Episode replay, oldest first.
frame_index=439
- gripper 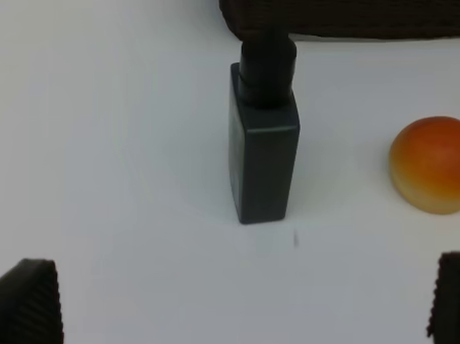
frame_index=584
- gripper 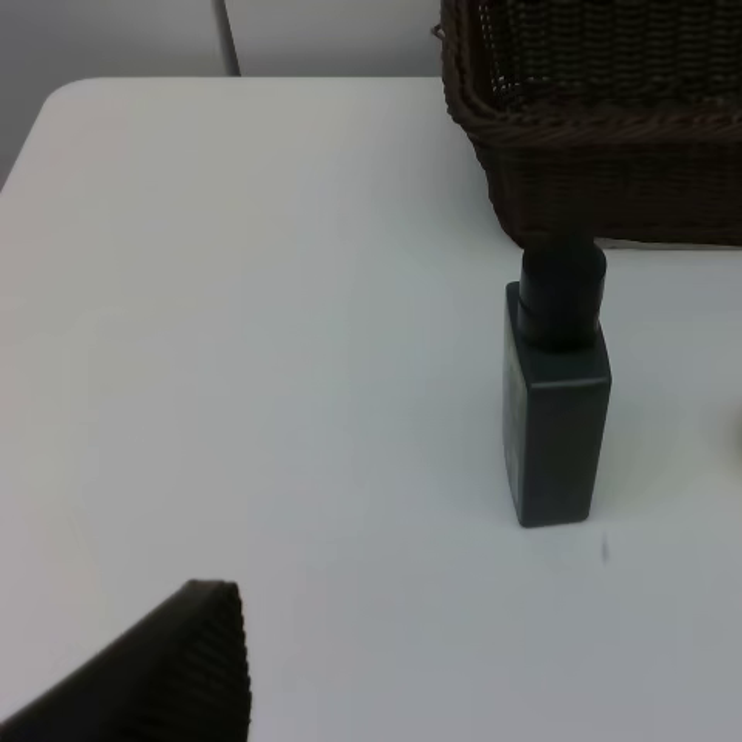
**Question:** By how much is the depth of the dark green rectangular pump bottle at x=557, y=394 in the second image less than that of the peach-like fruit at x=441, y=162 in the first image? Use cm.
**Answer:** 6.7 cm

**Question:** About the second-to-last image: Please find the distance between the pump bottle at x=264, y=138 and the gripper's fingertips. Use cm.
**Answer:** 22.0 cm

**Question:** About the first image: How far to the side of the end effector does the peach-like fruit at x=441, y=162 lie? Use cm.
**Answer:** right 13.9 cm

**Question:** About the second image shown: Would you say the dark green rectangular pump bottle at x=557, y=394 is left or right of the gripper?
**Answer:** right

